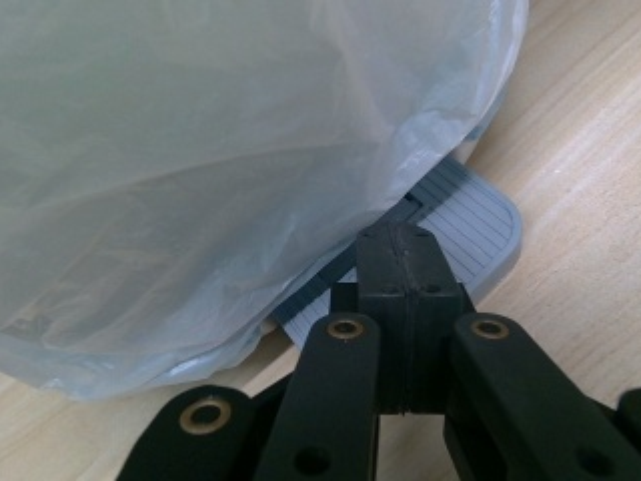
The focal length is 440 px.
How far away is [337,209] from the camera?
99 millimetres

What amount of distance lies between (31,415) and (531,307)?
0.580ft

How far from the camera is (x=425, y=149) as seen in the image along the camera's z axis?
98 millimetres

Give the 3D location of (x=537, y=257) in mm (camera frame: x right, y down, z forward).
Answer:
(59, 5, 113)

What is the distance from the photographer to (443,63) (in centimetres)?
8.9

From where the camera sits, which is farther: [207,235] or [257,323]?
[257,323]

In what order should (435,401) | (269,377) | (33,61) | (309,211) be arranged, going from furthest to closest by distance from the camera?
(269,377), (309,211), (435,401), (33,61)

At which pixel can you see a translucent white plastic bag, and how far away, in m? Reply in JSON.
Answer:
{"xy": [163, 151], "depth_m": 0.065}

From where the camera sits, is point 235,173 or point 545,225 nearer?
point 235,173

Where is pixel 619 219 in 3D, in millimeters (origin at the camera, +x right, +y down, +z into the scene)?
(79, -6, 108)

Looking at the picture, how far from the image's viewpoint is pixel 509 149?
0.135 metres

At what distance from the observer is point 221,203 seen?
0.279ft

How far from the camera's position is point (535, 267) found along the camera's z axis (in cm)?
11.1

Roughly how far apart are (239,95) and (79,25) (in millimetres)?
20

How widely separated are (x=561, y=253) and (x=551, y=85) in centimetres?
6.6

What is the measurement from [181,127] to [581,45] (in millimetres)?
149

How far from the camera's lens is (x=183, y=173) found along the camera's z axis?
0.239 ft

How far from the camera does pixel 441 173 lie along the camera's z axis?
4.81 inches
